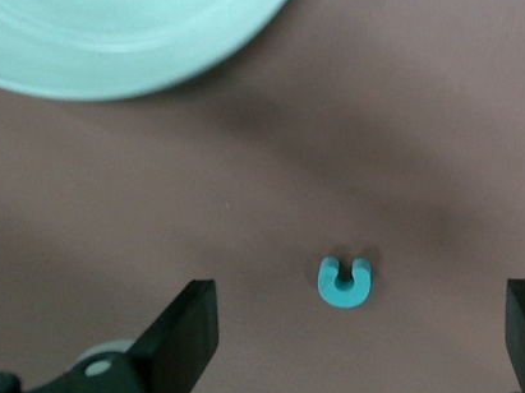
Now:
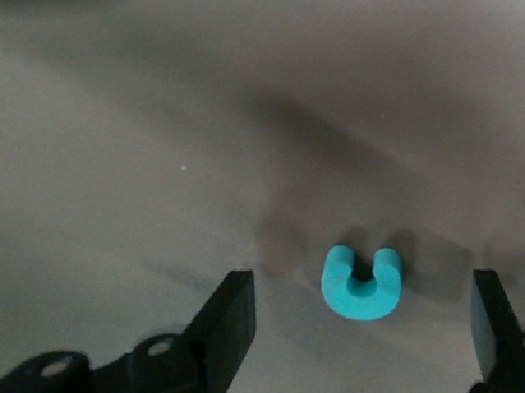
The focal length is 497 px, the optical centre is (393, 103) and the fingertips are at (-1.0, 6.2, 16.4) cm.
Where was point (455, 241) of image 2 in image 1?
[406, 251]
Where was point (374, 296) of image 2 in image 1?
[353, 290]
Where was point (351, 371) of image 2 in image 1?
[336, 345]
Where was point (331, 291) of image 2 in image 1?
[324, 287]
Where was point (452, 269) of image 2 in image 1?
[405, 270]
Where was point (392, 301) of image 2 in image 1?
[365, 293]
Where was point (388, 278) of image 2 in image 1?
[362, 278]
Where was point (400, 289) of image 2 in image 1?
[370, 284]
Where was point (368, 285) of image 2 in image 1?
[348, 282]
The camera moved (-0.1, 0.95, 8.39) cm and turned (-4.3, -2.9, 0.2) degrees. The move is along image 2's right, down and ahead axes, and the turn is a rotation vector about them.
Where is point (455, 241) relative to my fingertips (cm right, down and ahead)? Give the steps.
Match in image 1: (406, 251)
Lens distortion: small
Without the rotation = (406, 251) rotated by (4.3, 2.9, -0.2) degrees = (431, 211)
Shift in y = 211 - 241 = -30 px
Pixels from centre = 211 - 103 = 108 px
Depth = (focal length · move down - pixels from centre · move ahead) / shift = (497 · 0.95 - 108 · 8.39) / (-30) = (472.15 - 906.12) / (-30) = -433.97 / (-30) = 14.5 cm
Right of the camera = (x - centre x) · depth / focal length = (455 - 393) · 14.5 / 497 = 1.8 cm
Down from the camera = (y - centre y) · depth / focal length = (241 - 103) · 14.5 / 497 = 4.0 cm
From the fingertips = (right, down, depth) - fingertips = (1.8, 4.0, 14.5) - (-1.0, 6.2, 16.4) = (2.8, -2.2, -1.9) cm
Between the fingers? no
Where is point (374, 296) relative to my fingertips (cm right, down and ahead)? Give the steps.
Match in image 1: (353, 290)
Lens distortion: small
Without the rotation = (353, 290) rotated by (4.3, 2.9, -0.2) degrees = (379, 248)
Shift in y = 248 - 296 = -48 px
Pixels from centre = 248 - 103 = 145 px
Depth = (focal length · move down - pixels from centre · move ahead) / shift = (497 · 0.95 - 145 · 8.39) / (-48) = (472.15 - 1216.55) / (-48) = -744.4 / (-48) = 15.5 cm
Right of the camera = (x - centre x) · depth / focal length = (374 - 393) · 15.5 / 497 = -0.6 cm
Down from the camera = (y - centre y) · depth / focal length = (296 - 103) · 15.5 / 497 = 6.0 cm
From the fingertips = (right, down, depth) - fingertips = (-0.6, 6.0, 15.5) - (-1.0, 6.2, 16.4) = (0.4, -0.2, -0.9) cm
Between the fingers? yes
